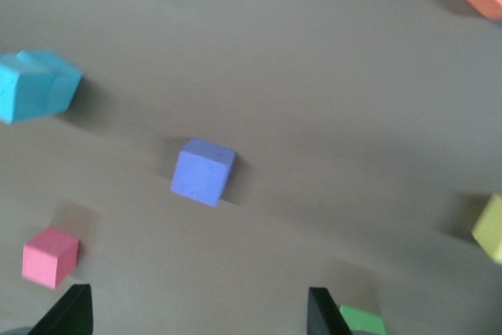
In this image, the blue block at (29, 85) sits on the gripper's left.
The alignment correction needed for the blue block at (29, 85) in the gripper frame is 218 mm to the left and 116 mm up.
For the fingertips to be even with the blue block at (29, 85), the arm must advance 282 mm.
